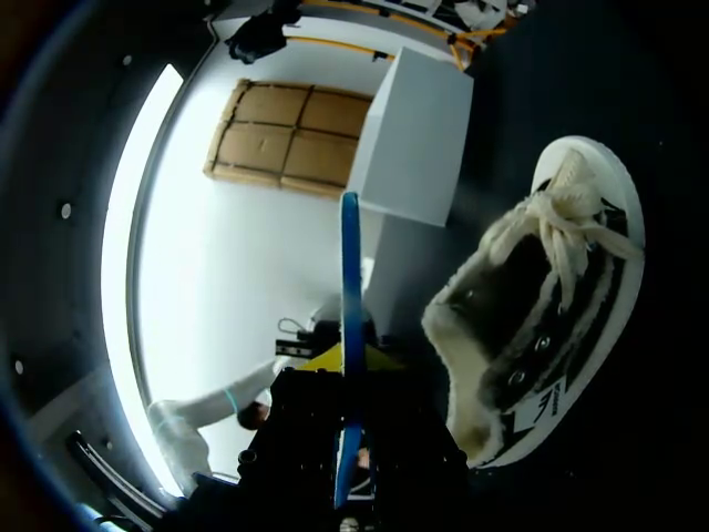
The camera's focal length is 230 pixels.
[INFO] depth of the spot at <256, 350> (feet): 5.2
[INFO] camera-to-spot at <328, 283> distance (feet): 5.2
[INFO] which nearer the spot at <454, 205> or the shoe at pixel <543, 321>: shoe at pixel <543, 321>
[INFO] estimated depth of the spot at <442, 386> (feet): 0.8
